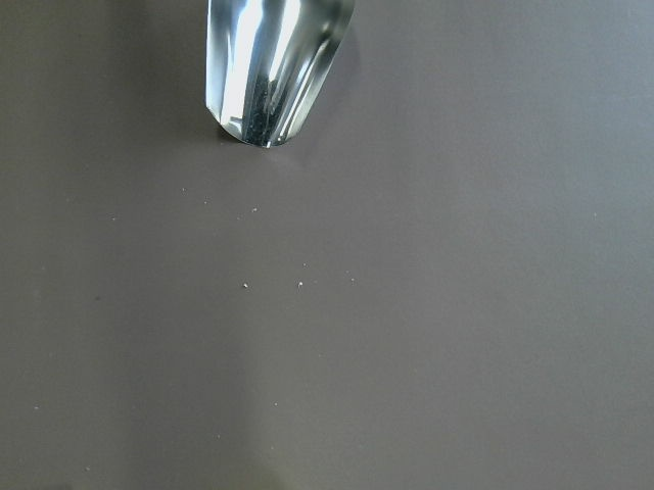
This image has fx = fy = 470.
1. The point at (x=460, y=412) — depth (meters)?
0.34m
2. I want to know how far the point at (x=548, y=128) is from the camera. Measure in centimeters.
35cm
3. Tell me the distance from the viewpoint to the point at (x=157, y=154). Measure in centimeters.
35cm
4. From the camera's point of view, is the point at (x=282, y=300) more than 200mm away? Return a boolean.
true
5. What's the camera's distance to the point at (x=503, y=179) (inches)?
14in
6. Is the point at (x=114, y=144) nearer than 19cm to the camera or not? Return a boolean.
false
